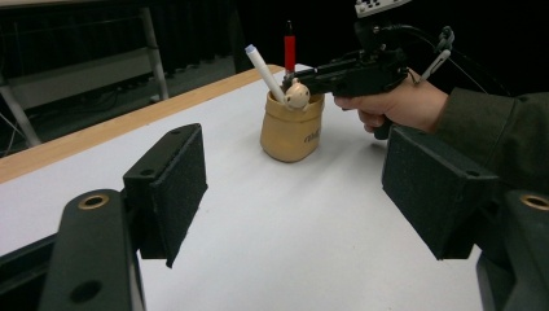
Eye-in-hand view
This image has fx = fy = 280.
Camera-to-point (x=74, y=223) range? Use a full sentence.

The photo places point (x=74, y=223) at a depth of 6.2 centimetres.

At what distance from the camera does point (x=258, y=105) appear? Use a full sentence.

From where the picture was taken, point (x=258, y=105) is about 50.6 centimetres away.

Pick the nearer of point (x=259, y=48) and point (x=447, y=126). Use a full sentence.

Of point (x=259, y=48) and point (x=447, y=126), nearest the camera position is point (x=447, y=126).

